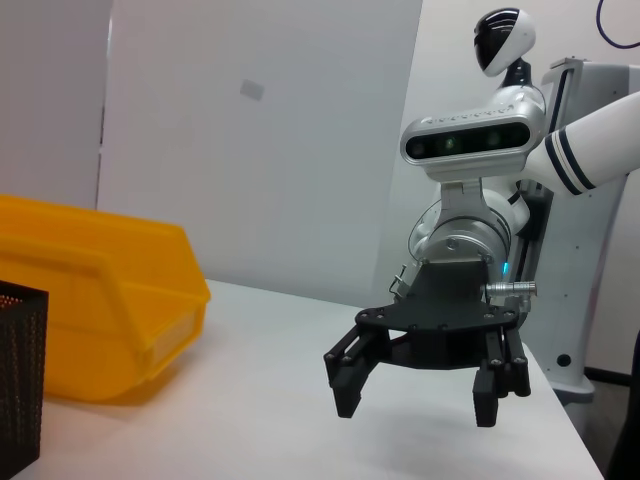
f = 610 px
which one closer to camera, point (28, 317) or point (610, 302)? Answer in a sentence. Between point (28, 317) and point (610, 302), the one closer to the camera is point (28, 317).
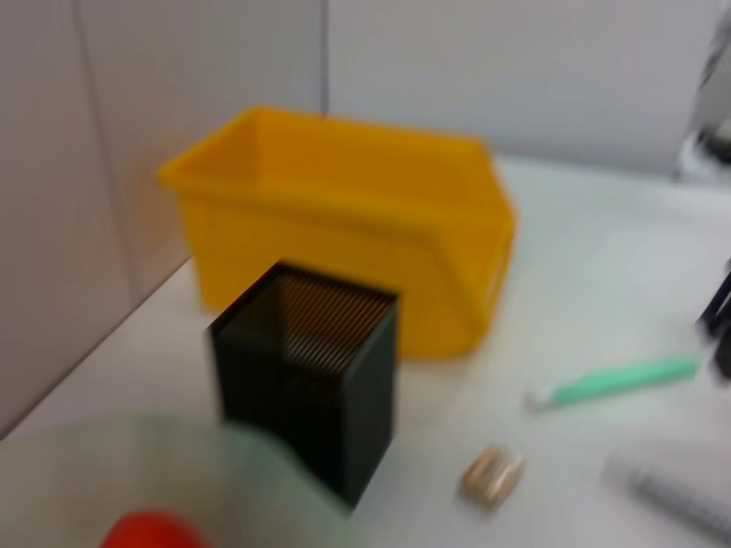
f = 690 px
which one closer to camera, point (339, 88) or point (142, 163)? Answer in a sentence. Between point (339, 88) and point (142, 163), the one closer to the camera is point (142, 163).
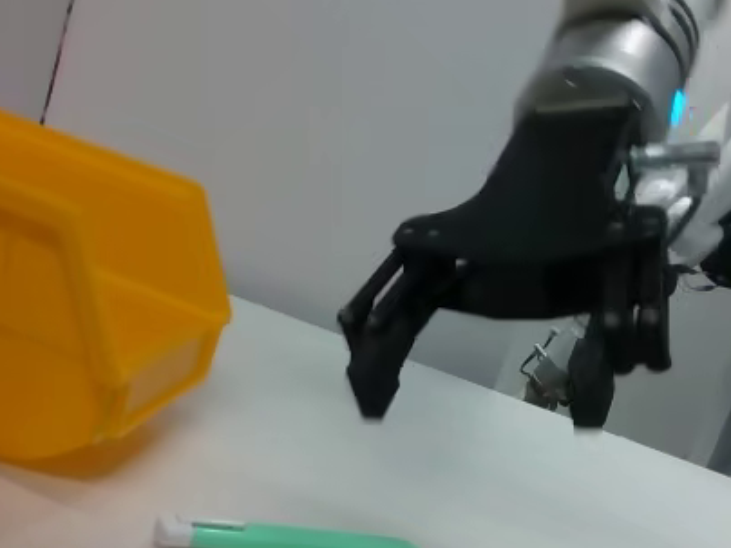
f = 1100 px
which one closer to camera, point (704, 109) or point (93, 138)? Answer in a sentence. Between point (704, 109) and point (93, 138), the one closer to the camera is point (93, 138).
